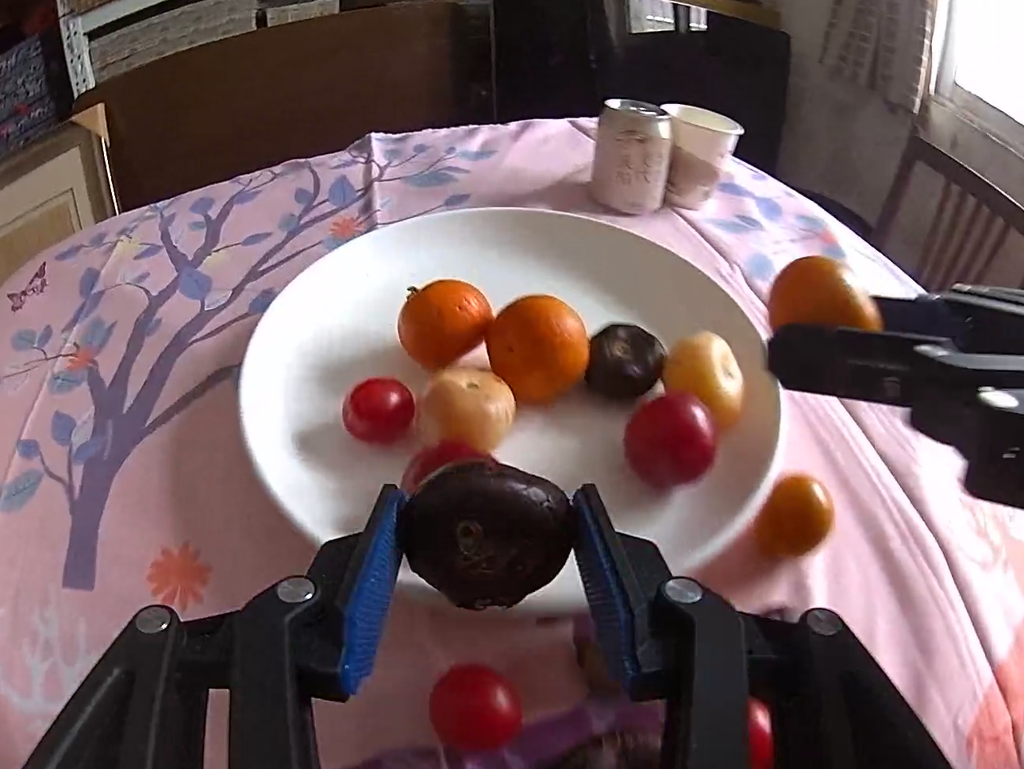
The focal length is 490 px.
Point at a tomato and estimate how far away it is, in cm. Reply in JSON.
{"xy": [475, 707], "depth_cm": 12.2}
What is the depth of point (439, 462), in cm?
15.8
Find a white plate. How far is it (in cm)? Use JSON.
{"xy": [336, 324], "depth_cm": 25.3}
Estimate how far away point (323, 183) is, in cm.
40.4
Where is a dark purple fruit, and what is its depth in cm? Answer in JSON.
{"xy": [486, 542], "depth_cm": 11.0}
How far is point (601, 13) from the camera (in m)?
0.853
